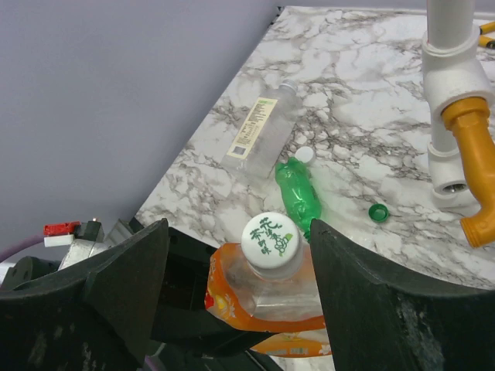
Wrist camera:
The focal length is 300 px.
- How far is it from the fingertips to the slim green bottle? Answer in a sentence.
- Right now, the slim green bottle is 38.3cm from the gripper tips.
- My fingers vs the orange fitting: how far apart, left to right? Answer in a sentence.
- The arm's lateral step to align the jaws with the orange fitting is 15.1cm to the right.
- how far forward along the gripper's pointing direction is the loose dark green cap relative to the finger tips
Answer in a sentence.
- Measured along the approach axis, the fingertips are short of the loose dark green cap by 20.3cm.
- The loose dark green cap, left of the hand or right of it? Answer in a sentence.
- In the photo, the loose dark green cap is found to the right of the gripper.
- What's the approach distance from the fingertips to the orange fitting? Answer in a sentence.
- Counting only the direction the gripper points, the orange fitting is ahead of the jaw tips by 5.9cm.
